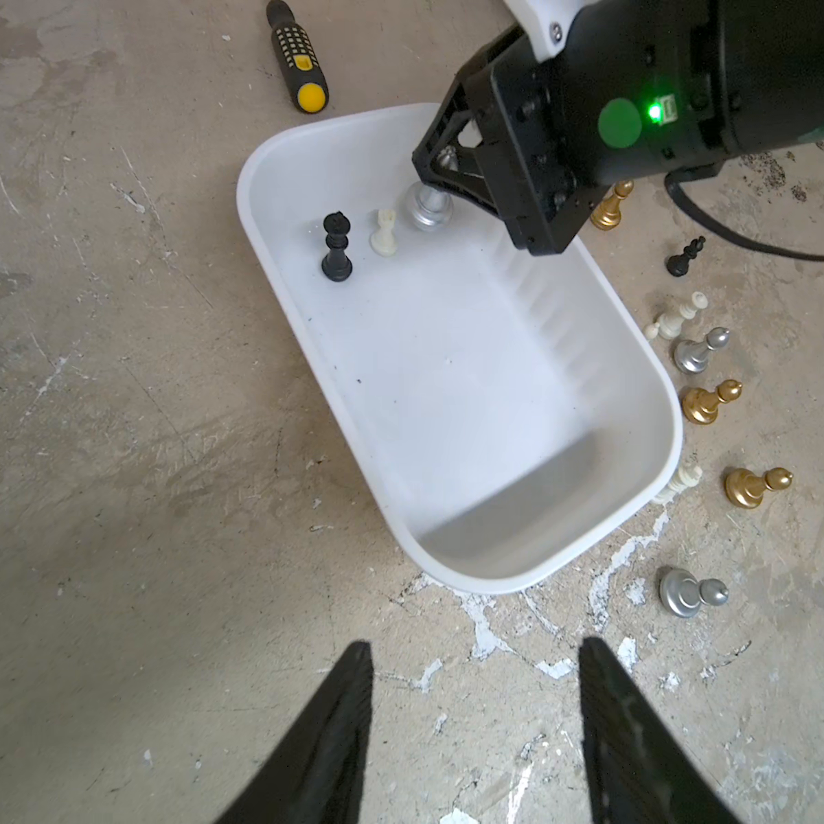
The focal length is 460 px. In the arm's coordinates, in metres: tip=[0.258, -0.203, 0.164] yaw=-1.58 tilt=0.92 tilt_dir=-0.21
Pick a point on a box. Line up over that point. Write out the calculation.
Box: at (677, 428)
Going straight down, the gripper lands at: (403, 643)
Error right in the picture ≈ 0.126 m
Error up in the picture ≈ 0.093 m
Picture right, in the arm's axes = (cos(yaw), sin(yaw)) = (cos(-1.58), sin(-1.58)) = (-0.009, -1.000)
Picture up, in the arm's axes = (-sin(yaw), cos(yaw)) = (1.000, -0.009)
Move = error right * picture right + error up * picture up = 0.126 * (-0.009, -1.000) + 0.093 * (1.000, -0.009) = (0.092, -0.127) m
New position = tip + move = (0.258, -0.203) + (0.092, -0.127) = (0.350, -0.330) m
Distance to move = sqrt(0.092^2 + (-0.127)^2) = 0.157 m
Lined up already (within 0.02 m)? 0.157 >= 0.02, so no
